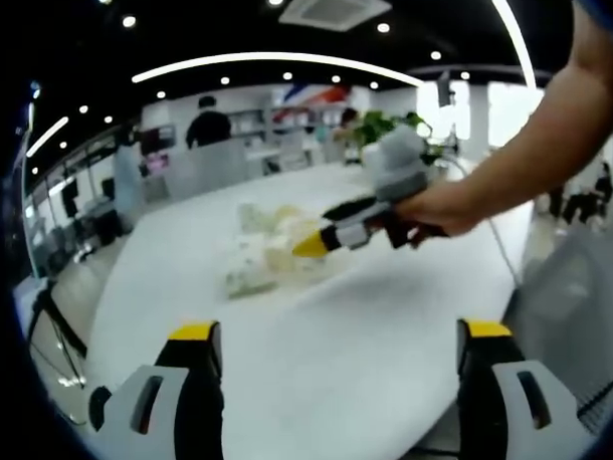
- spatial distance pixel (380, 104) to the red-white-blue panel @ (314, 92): 2219 mm.
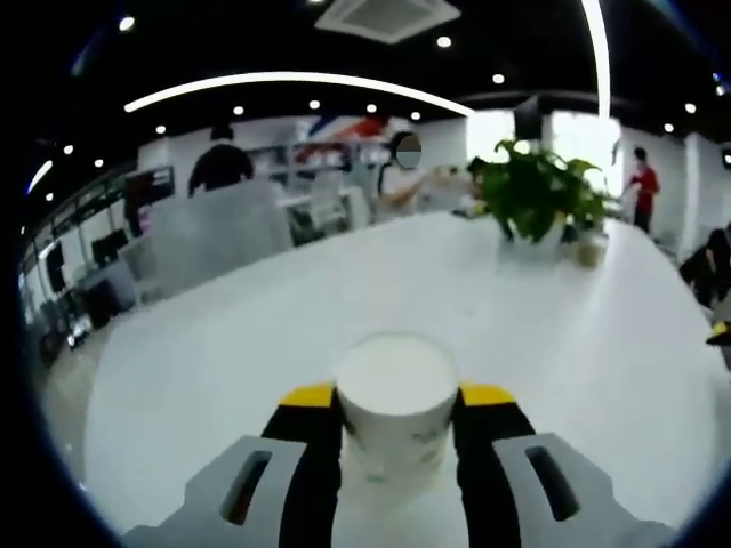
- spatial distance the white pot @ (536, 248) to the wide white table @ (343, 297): 502 mm.
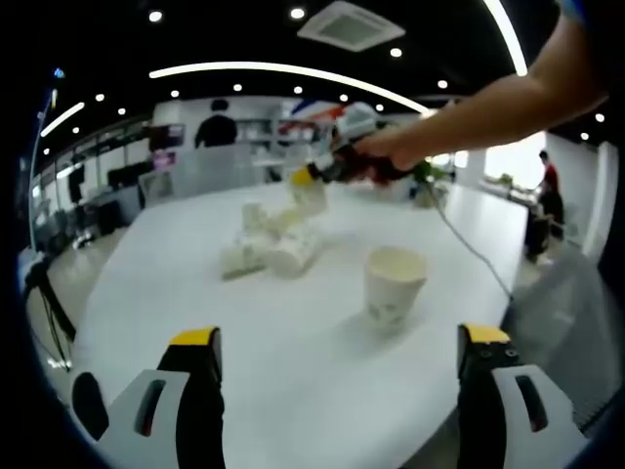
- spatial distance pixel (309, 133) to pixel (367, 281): 5877 mm.
